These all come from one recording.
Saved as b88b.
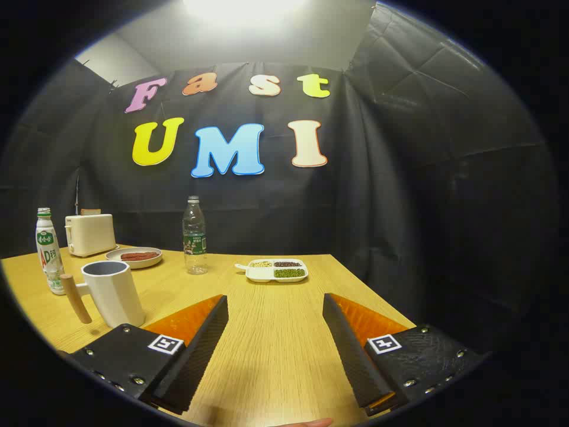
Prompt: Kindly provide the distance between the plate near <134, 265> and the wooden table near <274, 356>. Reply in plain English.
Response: The distance is about 0.48 m.

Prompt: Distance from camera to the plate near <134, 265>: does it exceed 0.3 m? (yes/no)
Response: Yes

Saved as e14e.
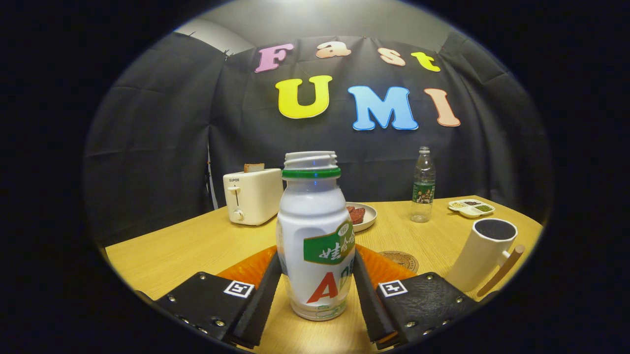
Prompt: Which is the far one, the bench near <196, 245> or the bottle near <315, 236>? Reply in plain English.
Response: I think the bench.

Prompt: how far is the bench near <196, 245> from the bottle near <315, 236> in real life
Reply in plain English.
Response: I get 0.32 m.

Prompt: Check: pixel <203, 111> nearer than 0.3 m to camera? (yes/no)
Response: No

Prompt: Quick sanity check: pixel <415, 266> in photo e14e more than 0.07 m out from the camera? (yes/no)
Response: Yes

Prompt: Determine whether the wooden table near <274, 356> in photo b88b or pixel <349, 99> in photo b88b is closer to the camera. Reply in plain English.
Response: The wooden table near <274, 356> in photo b88b, by the look of it.

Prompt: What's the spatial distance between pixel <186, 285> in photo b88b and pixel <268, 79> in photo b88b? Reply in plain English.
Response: Around 1.26 m.

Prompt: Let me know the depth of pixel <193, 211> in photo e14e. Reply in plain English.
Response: 0.67 m or so.

